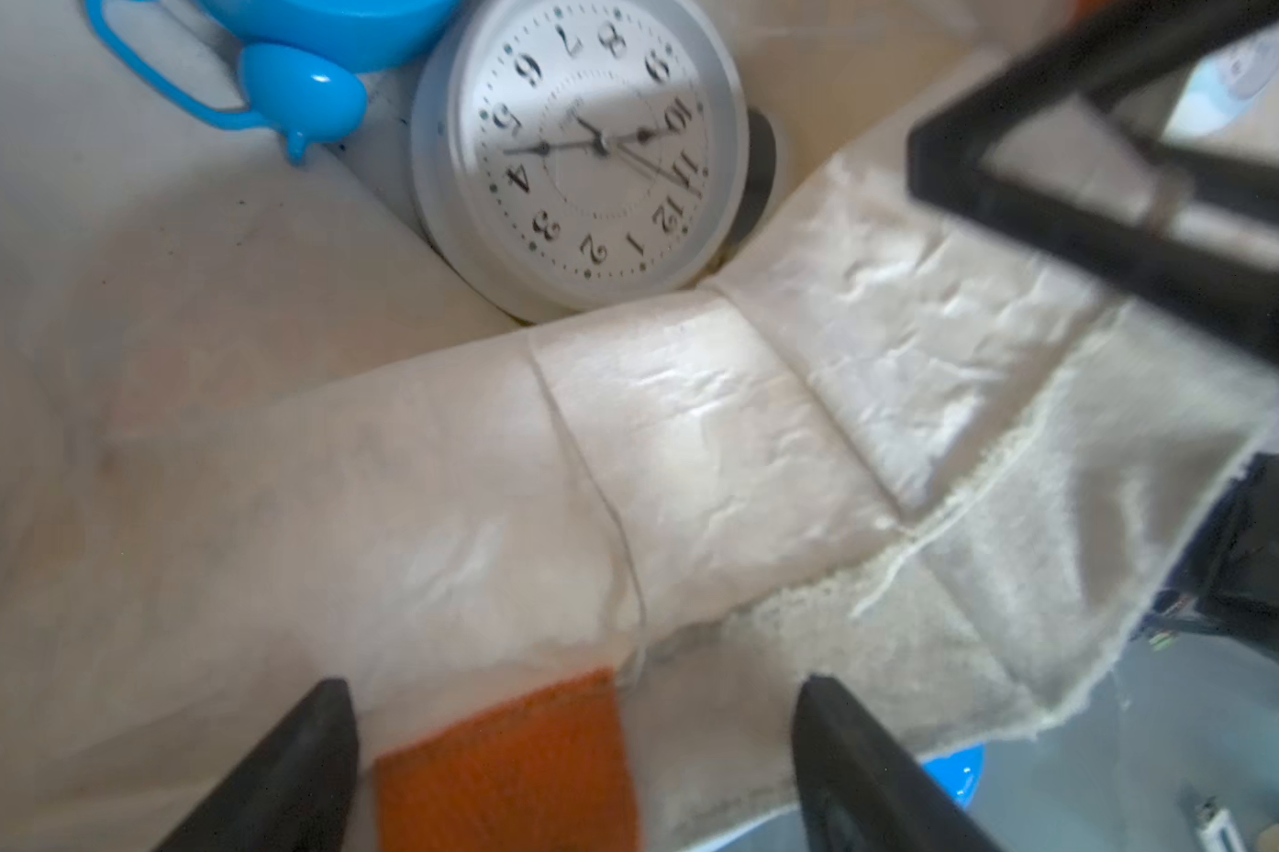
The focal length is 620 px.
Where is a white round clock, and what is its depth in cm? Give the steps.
Position in the image: (577, 120)
Endpoints: (415, 173), (740, 91)
Apparent span = sqrt((740 - 415)^2 + (173 - 91)^2) = 335 px
Physical span ≈ 11.2 cm
Depth = focal length * physical span / apparent span = 620 * 11.2 / 335 = 20.7 cm
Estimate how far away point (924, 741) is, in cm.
10.4
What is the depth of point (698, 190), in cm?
21.3
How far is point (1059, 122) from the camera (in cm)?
11.0
